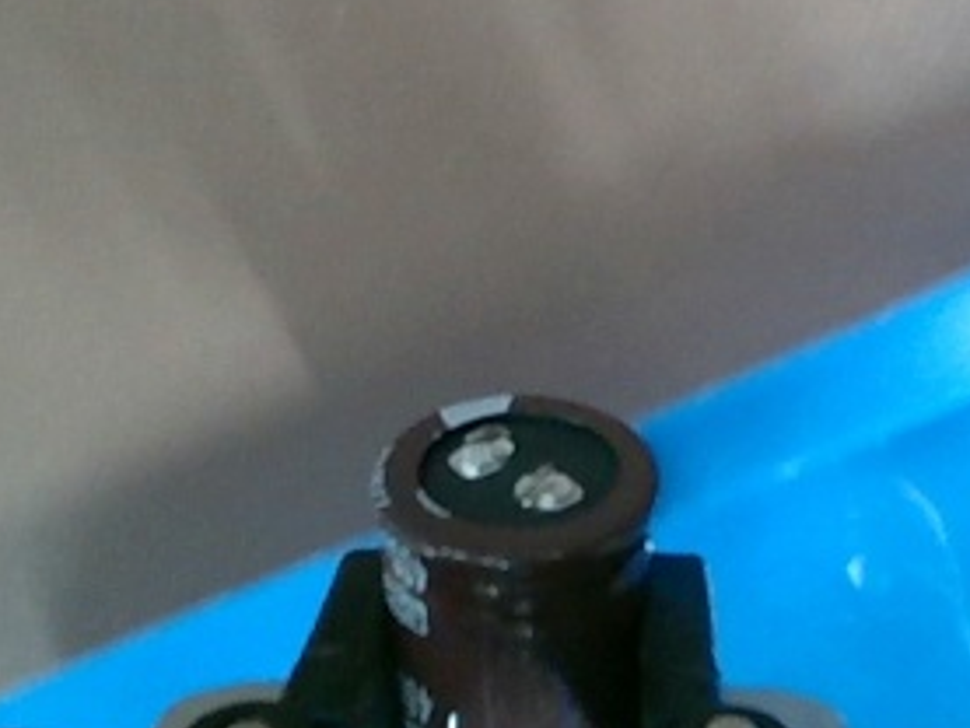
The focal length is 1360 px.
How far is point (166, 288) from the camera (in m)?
0.201
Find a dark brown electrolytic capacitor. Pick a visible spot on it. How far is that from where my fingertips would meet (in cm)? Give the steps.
Where the fingertips would meet: pixel (521, 681), depth: about 16.4 cm
Dark brown electrolytic capacitor: pixel (520, 715), depth: about 13.1 cm
Ahead = object depth - fingertip depth = 13.1 - 16.4 = -3.3 cm
Right of the fingertips: about 0.2 cm
Down from the fingertips: about -0.9 cm
Total distance = sqrt(ahead^2 + right^2 + down^2) = sqrt((-3.3)^2 + 0.2^2 + (-0.9)^2) = 3.4 cm
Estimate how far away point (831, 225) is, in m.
0.188
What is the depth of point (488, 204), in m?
0.192
